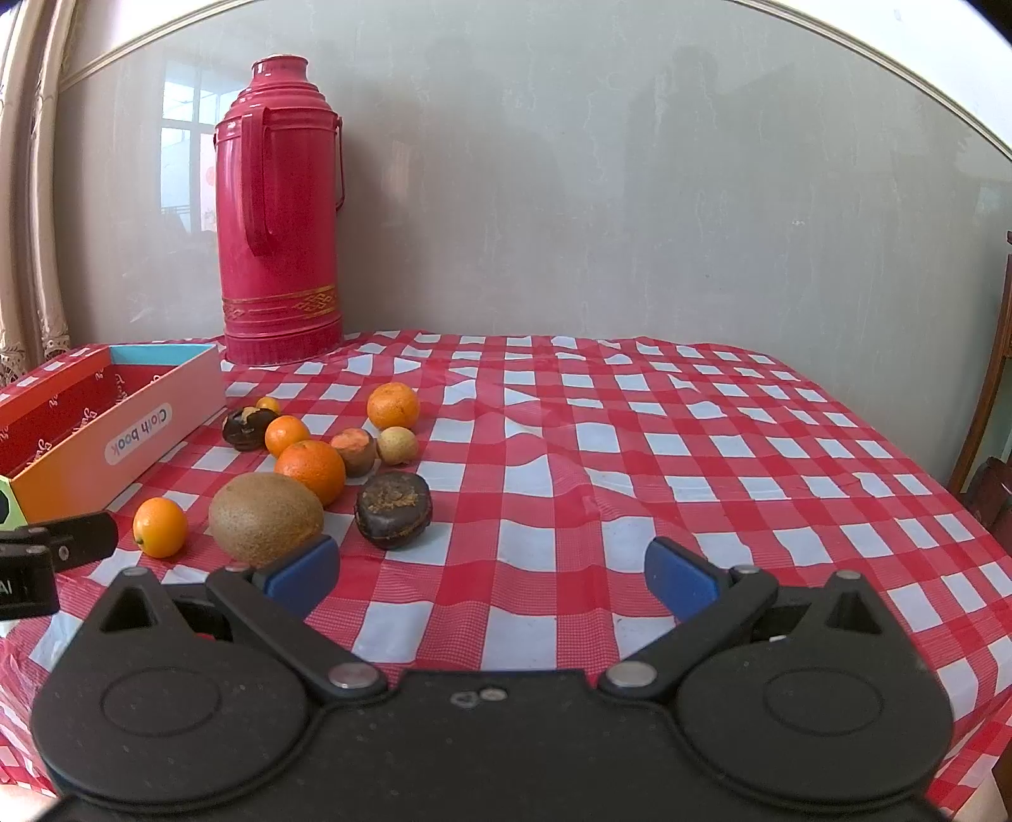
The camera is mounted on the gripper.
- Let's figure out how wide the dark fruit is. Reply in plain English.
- The dark fruit is roughly 40 mm across.
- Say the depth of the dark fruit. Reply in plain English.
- In camera coordinates, the dark fruit has a depth of 228 mm.
